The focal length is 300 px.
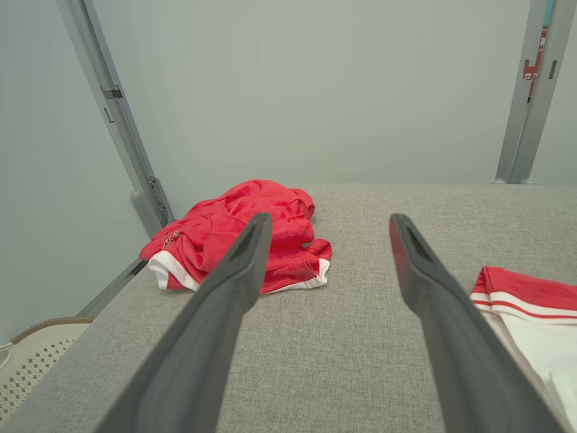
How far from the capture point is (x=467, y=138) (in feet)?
2.035

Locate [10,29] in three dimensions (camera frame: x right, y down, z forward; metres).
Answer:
(-0.495, -0.333, 0.526)

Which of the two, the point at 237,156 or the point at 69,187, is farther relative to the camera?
the point at 237,156

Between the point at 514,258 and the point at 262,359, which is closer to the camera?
the point at 262,359

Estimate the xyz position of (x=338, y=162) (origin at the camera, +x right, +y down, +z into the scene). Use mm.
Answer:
(130, -139, 740)

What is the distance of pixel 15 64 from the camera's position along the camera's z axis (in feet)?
1.772

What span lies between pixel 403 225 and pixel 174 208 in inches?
38.20

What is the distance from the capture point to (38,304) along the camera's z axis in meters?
0.616

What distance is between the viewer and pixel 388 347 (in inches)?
8.19

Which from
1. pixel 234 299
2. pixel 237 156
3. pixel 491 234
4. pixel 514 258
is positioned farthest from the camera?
pixel 237 156

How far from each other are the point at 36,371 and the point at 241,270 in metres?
0.739

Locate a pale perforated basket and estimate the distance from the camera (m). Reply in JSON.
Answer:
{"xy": [6, 367], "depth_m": 0.552}

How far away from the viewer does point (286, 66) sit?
2.147 ft

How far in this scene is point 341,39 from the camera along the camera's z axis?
0.596m

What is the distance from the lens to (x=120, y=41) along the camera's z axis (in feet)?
2.396

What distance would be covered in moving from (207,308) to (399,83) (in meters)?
0.668

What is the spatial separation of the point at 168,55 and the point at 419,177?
680mm

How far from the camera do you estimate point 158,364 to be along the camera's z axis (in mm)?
61
